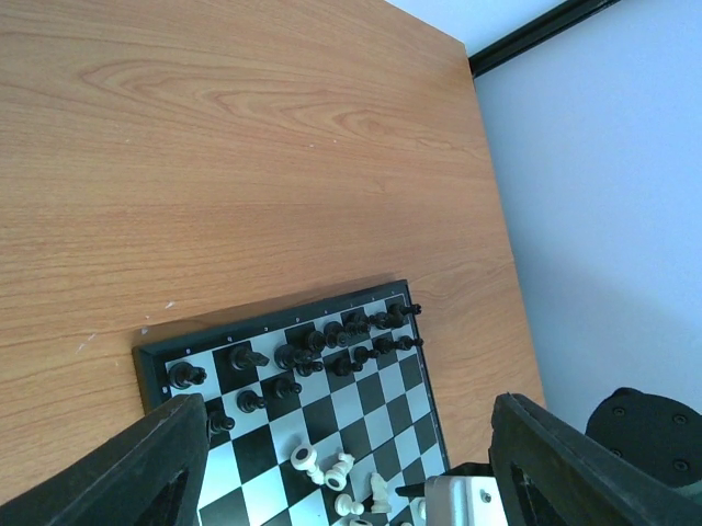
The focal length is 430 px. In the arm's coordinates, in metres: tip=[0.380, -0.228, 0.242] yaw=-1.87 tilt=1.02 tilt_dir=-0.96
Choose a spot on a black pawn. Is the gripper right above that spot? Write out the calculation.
Black pawn: pixel (183, 375)
Where the gripper would land: (80, 405)
Gap right in the image ~ 0.051 m
Gap up in the image ~ 0.019 m
Image right, in the arm's axes = (cos(yaw), sin(yaw)) = (cos(-1.87), sin(-1.87)) = (-0.295, -0.956)
Image up, in the arm's axes = (-sin(yaw), cos(yaw)) = (0.956, -0.295)
Move = gap right * image right + gap up * image up = 0.051 * (-0.295, -0.956) + 0.019 * (0.956, -0.295) = (0.003, -0.054) m
Goal = tip + move = (0.380, -0.228) + (0.003, -0.054) = (0.383, -0.282) m
Distance to move = sqrt(0.003**2 + (-0.054)**2) = 0.054 m
Lined up (within 0.02 m)? 0.054 >= 0.02, so no
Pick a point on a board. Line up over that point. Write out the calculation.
Board: pixel (374, 413)
Where the gripper would land: (80, 405)
Gap right in the image ~ 0.236 m
Gap up in the image ~ -0.009 m
Image right, in the arm's axes = (cos(yaw), sin(yaw)) = (cos(-1.87), sin(-1.87)) = (-0.295, -0.956)
Image up, in the arm's axes = (-sin(yaw), cos(yaw)) = (0.956, -0.295)
Move = gap right * image right + gap up * image up = 0.236 * (-0.295, -0.956) + (-0.009) * (0.956, -0.295) = (-0.078, -0.223) m
Goal = tip + move = (0.380, -0.228) + (-0.078, -0.223) = (0.302, -0.451) m
Distance to move = sqrt((-0.078)**2 + (-0.223)**2) = 0.236 m
Already lined up (within 0.02 m)? 0.236 >= 0.02, so no
